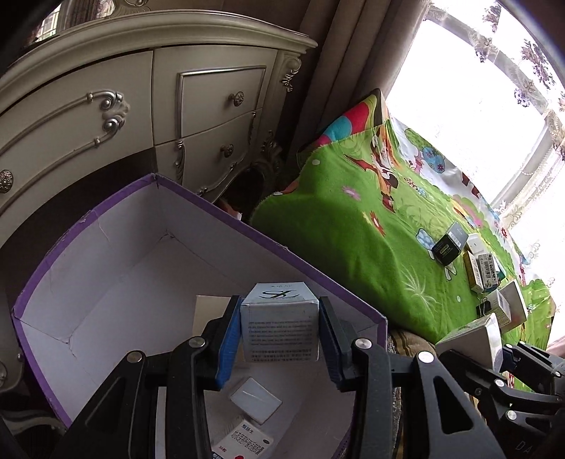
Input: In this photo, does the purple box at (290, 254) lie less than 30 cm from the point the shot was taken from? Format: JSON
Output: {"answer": true}
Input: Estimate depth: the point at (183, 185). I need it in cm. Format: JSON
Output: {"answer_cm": 35.7}
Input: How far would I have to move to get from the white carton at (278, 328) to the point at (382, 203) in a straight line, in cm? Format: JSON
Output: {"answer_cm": 26.8}
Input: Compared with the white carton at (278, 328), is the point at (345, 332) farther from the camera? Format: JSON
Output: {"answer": false}
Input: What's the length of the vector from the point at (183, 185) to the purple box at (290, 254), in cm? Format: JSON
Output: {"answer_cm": 27.0}
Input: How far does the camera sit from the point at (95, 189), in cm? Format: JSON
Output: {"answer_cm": 22.2}
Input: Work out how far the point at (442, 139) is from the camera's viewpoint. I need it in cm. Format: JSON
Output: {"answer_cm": 50.6}
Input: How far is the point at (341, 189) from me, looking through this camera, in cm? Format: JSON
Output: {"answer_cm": 23.6}
